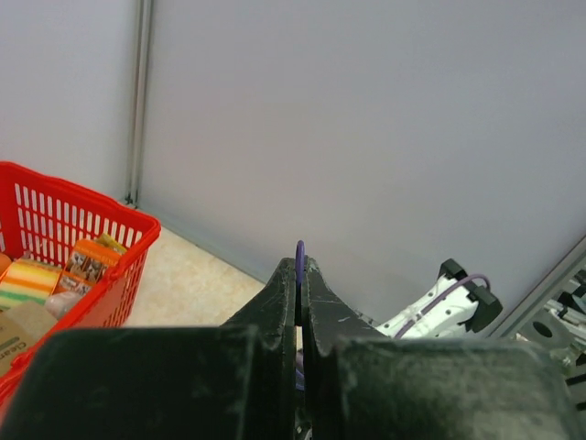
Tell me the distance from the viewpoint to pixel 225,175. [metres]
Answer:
0.911 m
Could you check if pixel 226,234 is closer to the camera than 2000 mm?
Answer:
Yes
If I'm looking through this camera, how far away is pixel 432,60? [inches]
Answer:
24.7 in
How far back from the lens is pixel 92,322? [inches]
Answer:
20.9 in
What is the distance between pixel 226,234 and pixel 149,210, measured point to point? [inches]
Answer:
10.6 in
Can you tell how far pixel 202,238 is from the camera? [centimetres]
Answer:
103.1 cm
